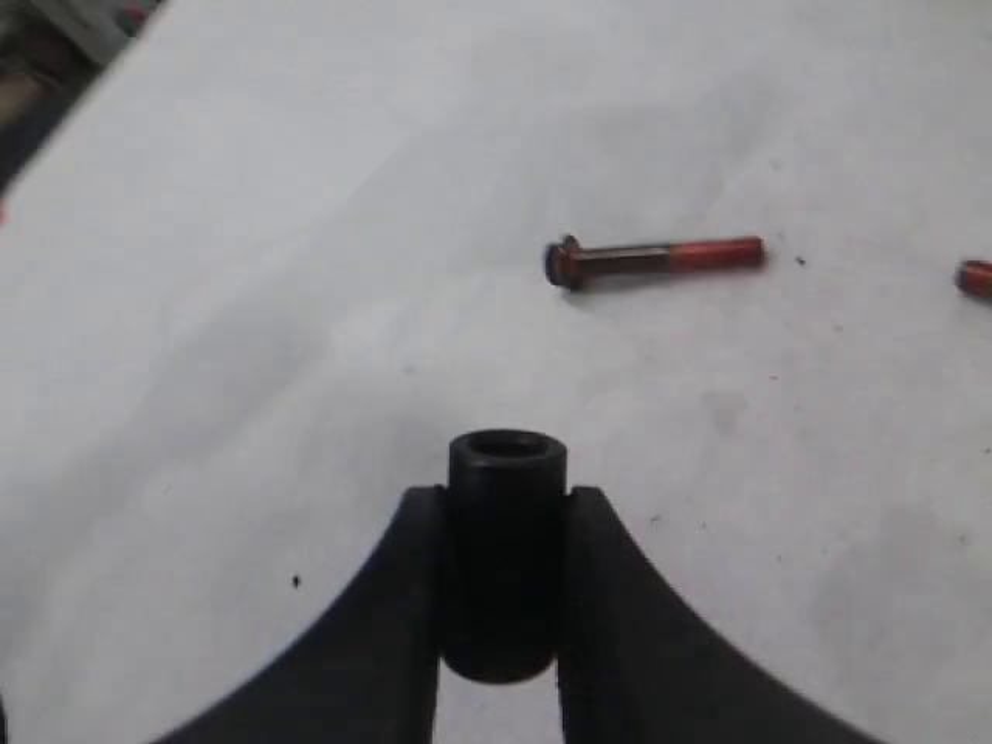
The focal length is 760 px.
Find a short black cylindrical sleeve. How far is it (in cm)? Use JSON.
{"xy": [504, 582], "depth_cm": 10.4}
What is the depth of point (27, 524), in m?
0.33
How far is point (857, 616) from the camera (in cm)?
18.1
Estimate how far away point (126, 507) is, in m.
0.31
